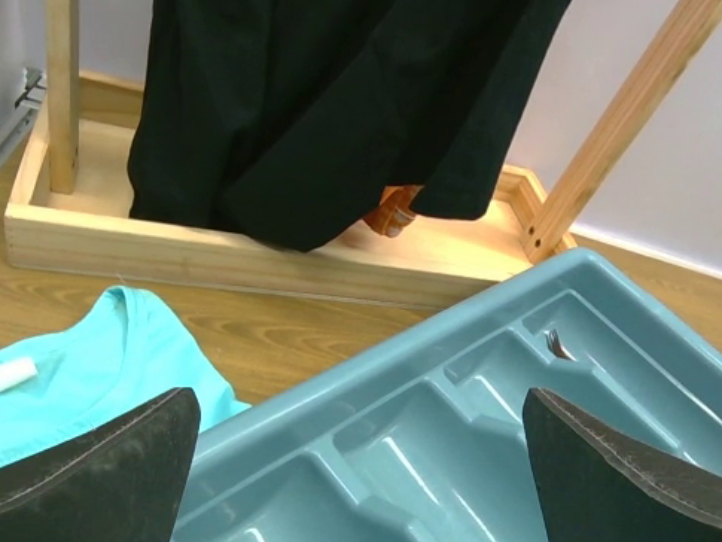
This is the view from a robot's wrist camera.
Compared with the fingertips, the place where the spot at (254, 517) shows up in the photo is lower.
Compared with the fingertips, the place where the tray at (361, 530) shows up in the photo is lower.
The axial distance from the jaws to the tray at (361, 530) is 5.3 cm.
